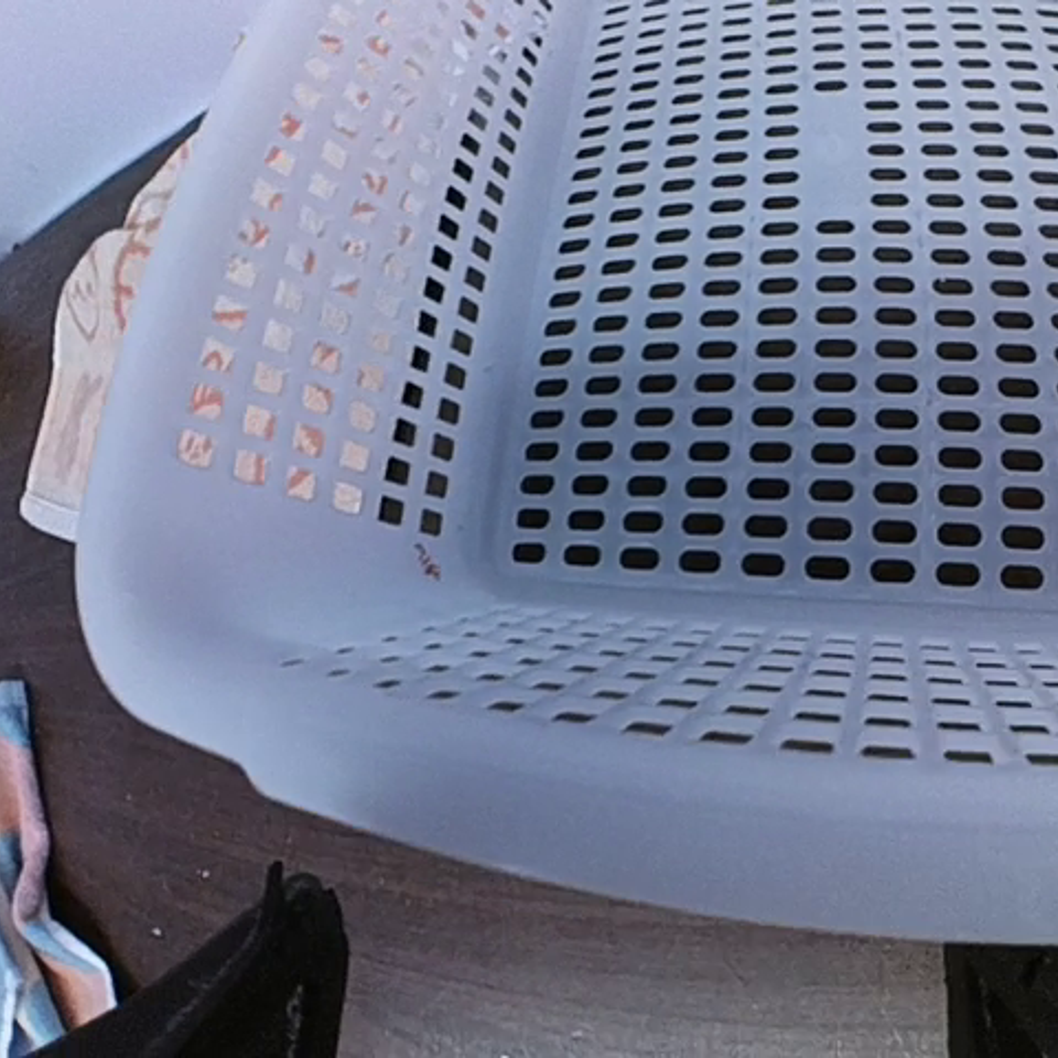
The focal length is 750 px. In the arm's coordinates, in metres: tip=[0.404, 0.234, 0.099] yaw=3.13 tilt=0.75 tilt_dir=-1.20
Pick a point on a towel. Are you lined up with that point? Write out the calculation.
Towel: pixel (47, 981)
Going straight down, the gripper lands at: (757, 836)
Gap right in the image ≈ -0.327 m
Gap up in the image ≈ -0.117 m
Image right, in the arm's axes = (cos(yaw), sin(yaw)) = (cos(3.13), sin(3.13)) = (-1.000, 0.012)
Image up, in the arm's axes = (-sin(yaw), cos(yaw)) = (-0.012, -1.000)
Move = gap right * image right + gap up * image up = -0.327 * (-1.000, 0.012) + (-0.117) * (-0.012, -1.000) = (0.328, 0.113) m
New position = tip + move = (0.404, 0.234) + (0.328, 0.113) = (0.732, 0.347) m
Length of the move = sqrt(0.328^2 + 0.113^2) = 0.347 m
Lined up (within 0.02 m)? 0.347 >= 0.02, so no
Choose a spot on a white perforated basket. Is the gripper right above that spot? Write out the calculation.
White perforated basket: pixel (713, 457)
Going straight down, the gripper lands at: (757, 836)
Gap right in the image ≈ -0.007 m
Gap up in the image ≈ 0.098 m
Image right, in the arm's axes = (cos(yaw), sin(yaw)) = (cos(3.13), sin(3.13)) = (-1.000, 0.012)
Image up, in the arm's axes = (-sin(yaw), cos(yaw)) = (-0.012, -1.000)
Move = gap right * image right + gap up * image up = -0.007 * (-1.000, 0.012) + 0.098 * (-0.012, -1.000) = (0.006, -0.098) m
New position = tip + move = (0.404, 0.234) + (0.006, -0.098) = (0.410, 0.136) m
Length of the move = sqrt(0.006^2 + (-0.098)^2) = 0.098 m
Lined up (within 0.02 m)? 0.098 >= 0.02, so no
